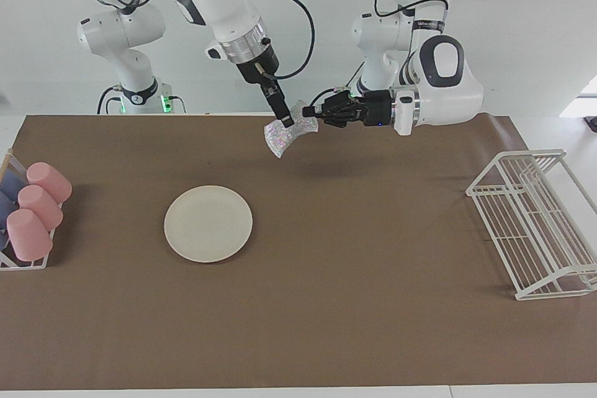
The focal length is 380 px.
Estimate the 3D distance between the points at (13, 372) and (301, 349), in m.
0.607
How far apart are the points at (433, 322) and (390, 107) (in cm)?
49.6
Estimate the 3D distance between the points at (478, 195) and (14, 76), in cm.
201.3
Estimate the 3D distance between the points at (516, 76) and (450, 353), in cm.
170.5
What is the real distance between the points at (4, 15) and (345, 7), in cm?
142.1
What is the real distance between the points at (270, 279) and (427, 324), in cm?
37.1
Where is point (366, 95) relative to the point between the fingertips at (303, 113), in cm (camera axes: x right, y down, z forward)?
12.5, -2.9, -4.0
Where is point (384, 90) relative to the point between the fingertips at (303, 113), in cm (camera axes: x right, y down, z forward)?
16.5, -4.2, -3.1
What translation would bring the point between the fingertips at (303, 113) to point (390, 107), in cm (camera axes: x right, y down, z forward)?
17.5, -0.6, -3.5
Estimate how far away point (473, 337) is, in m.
0.850
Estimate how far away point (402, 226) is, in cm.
101.4
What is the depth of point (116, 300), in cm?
88.6
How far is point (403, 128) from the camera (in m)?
0.735
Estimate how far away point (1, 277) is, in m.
0.909
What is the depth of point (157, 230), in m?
0.993
